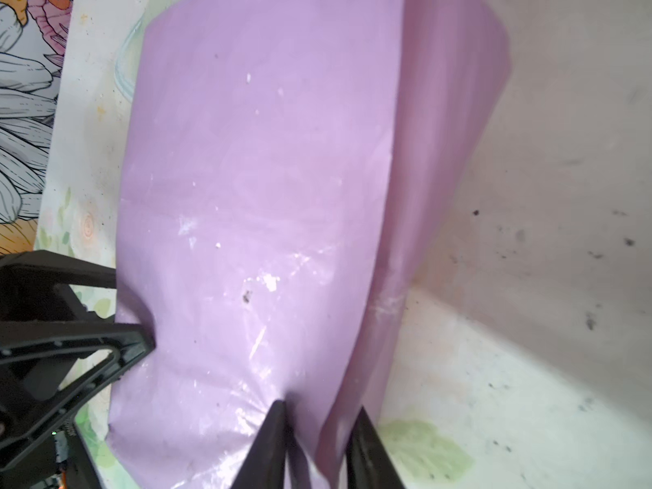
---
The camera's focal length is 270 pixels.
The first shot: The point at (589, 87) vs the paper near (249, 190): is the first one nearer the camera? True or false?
False
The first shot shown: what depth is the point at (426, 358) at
0.139 m
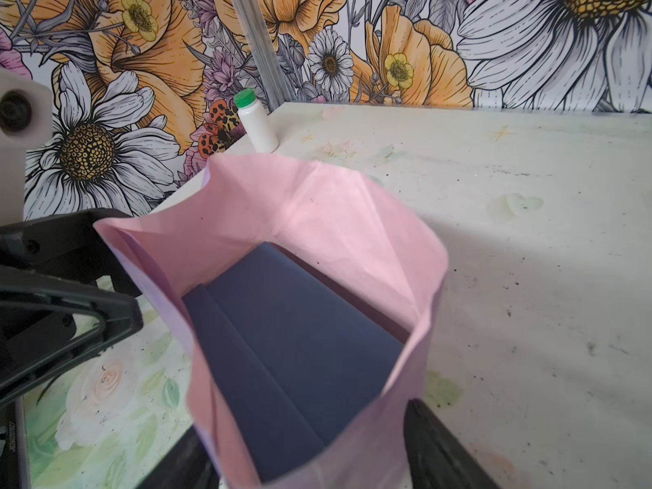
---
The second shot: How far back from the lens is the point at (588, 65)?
0.374 m
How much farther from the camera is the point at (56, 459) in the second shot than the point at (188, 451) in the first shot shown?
0.154 m
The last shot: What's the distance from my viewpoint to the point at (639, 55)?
0.344 m
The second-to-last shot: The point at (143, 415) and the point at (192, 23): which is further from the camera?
The point at (143, 415)
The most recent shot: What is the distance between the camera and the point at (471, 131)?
0.420 m
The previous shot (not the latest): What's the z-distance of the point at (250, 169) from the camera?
0.093 m
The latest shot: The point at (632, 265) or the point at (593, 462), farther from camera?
The point at (632, 265)
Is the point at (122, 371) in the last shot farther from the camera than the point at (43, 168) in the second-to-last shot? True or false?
False
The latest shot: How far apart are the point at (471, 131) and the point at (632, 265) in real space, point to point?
0.253 m
